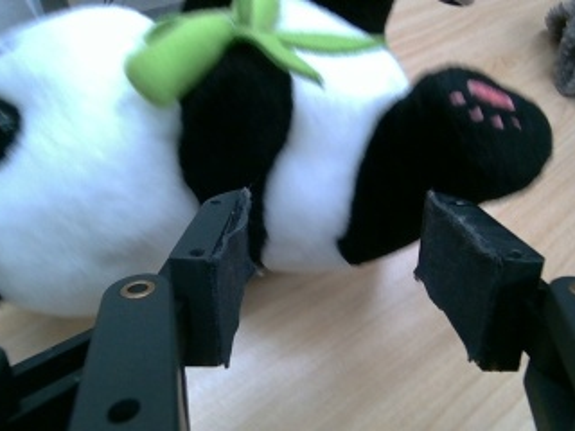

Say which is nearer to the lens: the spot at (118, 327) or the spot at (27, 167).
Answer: The spot at (118, 327)
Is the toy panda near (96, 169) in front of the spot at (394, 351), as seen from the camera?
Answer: Yes
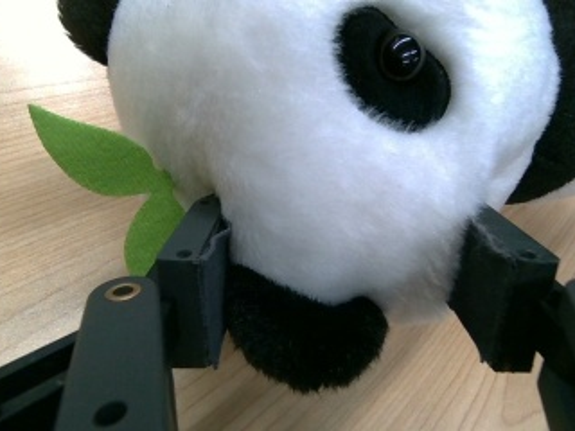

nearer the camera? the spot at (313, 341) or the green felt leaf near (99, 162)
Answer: The spot at (313, 341)
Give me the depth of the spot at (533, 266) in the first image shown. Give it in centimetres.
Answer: 7.0 cm
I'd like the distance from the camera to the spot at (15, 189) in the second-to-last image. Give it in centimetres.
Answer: 12.7 cm
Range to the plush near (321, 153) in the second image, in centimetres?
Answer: 8.5 cm
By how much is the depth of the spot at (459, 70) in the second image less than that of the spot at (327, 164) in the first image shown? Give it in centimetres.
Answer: 4.9 cm
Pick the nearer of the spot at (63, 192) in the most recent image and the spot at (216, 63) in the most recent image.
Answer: The spot at (216, 63) in the most recent image
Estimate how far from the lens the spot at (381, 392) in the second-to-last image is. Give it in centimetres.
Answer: 18.3 cm
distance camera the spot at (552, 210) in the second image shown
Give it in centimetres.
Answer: 21.0 cm
